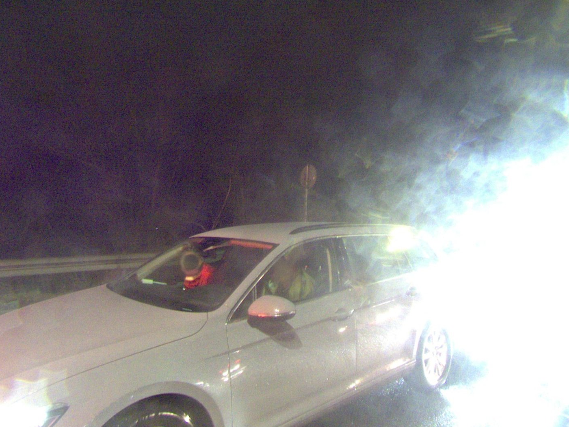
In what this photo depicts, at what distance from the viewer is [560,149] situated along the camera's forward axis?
3682cm

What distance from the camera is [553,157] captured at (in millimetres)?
36646

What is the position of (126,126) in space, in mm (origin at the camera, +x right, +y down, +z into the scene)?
(-6417, -3379, 15842)

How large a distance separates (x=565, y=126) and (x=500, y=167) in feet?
38.6

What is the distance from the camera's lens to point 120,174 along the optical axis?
1596 centimetres

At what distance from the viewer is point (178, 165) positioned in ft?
61.2

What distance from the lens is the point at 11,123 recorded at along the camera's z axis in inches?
527

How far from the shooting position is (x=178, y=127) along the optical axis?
16465 mm

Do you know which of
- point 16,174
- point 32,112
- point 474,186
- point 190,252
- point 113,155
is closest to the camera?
point 190,252

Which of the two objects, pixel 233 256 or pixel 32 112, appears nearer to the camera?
pixel 233 256

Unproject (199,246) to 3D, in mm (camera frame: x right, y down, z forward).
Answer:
(-710, 268, 3292)

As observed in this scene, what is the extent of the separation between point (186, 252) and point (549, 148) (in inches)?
1661

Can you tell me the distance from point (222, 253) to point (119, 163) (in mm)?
15763

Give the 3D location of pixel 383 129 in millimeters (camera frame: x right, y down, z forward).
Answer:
(6283, -5201, 26658)

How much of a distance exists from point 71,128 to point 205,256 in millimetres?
13399

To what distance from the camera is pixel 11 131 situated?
15.6 m

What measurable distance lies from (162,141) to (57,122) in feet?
15.5

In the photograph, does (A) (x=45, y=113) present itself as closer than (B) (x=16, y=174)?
No

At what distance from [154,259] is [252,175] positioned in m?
13.0

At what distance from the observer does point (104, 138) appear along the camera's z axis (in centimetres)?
1597

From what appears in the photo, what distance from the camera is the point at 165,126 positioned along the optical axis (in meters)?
16.3

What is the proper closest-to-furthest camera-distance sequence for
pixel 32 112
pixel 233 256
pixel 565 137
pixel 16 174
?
1. pixel 233 256
2. pixel 16 174
3. pixel 32 112
4. pixel 565 137

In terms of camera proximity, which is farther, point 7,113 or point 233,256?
point 7,113
